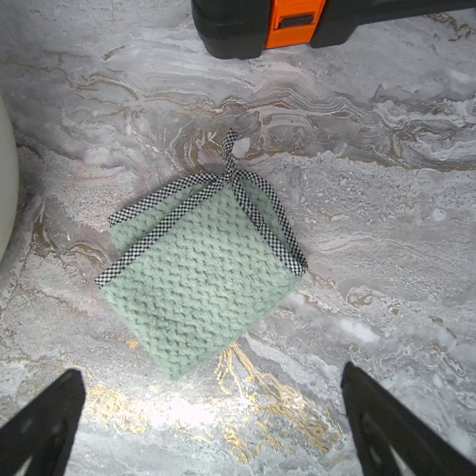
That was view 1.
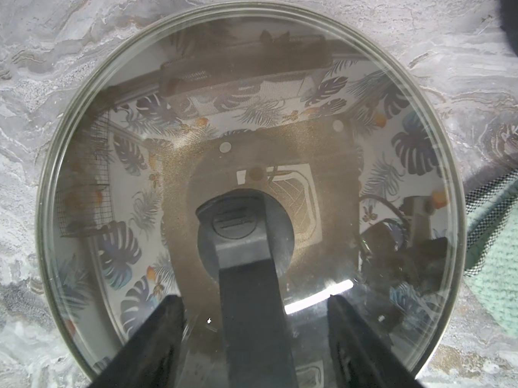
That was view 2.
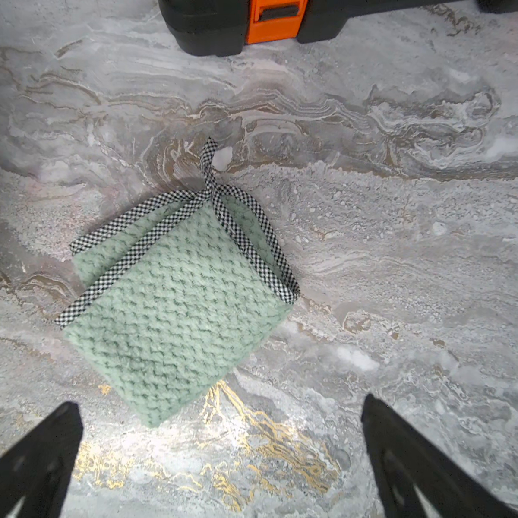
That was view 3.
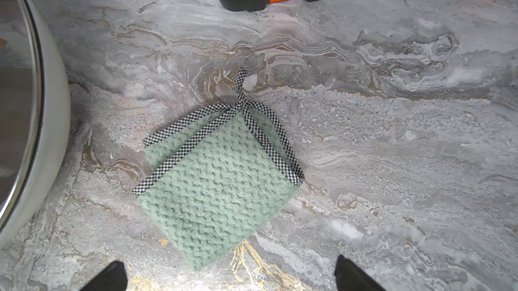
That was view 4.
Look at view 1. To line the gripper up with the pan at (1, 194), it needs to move 152 mm left.
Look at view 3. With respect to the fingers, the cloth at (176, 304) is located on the left.
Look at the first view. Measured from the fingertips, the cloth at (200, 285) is 123 mm away.
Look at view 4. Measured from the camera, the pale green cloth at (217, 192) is 218 mm away.
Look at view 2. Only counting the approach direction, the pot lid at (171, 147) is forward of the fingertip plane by 184 mm.
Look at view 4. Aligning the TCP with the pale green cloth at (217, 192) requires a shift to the left.
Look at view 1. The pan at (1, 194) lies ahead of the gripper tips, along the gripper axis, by 115 mm.
